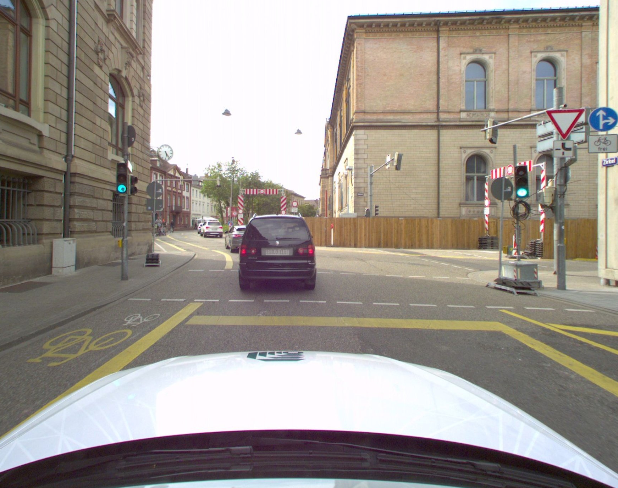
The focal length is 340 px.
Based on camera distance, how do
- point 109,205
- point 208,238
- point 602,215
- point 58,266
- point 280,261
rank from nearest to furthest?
point 280,261 < point 58,266 < point 602,215 < point 109,205 < point 208,238

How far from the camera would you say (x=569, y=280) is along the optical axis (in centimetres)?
1075

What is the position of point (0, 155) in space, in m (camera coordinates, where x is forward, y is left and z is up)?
(6.86, 6.94, 1.94)

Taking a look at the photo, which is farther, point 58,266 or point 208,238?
point 208,238

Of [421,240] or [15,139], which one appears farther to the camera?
[421,240]

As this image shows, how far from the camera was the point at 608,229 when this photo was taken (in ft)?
31.7

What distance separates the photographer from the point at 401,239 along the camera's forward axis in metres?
23.6

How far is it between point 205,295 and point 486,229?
21.7m

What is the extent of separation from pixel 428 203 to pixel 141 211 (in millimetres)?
22047

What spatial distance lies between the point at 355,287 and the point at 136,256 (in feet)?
34.3

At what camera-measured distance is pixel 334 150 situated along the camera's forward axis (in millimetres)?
56576

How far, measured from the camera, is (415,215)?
2883cm

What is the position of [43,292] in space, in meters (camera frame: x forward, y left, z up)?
(6.83, 5.68, -1.02)

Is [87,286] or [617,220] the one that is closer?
[87,286]

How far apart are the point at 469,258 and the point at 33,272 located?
58.0 feet

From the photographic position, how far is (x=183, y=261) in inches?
521

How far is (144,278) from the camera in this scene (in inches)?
360

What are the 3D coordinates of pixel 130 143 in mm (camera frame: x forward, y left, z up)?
(8594, 4829, 2659)

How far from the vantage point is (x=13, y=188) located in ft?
25.7

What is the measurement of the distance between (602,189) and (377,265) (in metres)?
6.69

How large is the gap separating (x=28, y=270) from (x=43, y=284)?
739 mm

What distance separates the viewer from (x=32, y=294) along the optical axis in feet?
21.4

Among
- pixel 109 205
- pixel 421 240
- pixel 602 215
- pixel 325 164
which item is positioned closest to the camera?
pixel 602 215
